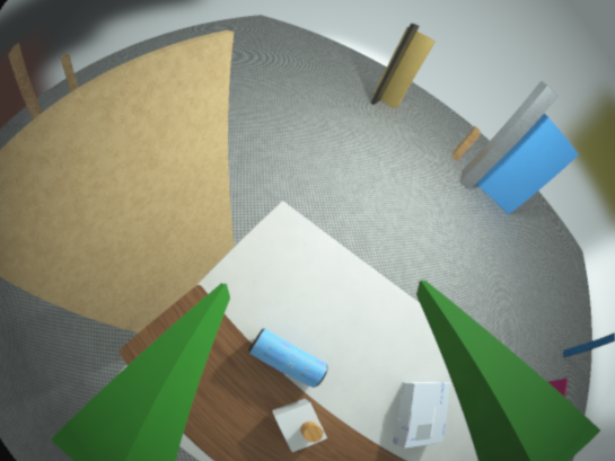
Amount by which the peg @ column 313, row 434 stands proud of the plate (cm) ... 3.0 cm
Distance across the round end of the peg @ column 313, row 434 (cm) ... 3.1 cm
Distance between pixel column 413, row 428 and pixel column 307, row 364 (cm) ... 26.4 cm
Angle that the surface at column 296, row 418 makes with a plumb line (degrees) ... 89°
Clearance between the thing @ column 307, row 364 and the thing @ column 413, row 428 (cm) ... 18.3 cm
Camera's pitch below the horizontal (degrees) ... 58°
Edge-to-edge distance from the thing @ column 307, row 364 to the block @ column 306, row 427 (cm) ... 2.7 cm
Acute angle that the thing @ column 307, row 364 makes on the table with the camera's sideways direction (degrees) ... 30°
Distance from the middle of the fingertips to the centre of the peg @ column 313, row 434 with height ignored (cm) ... 18.0 cm
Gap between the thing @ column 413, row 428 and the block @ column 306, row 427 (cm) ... 16.2 cm
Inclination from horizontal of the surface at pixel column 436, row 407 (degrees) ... 0°
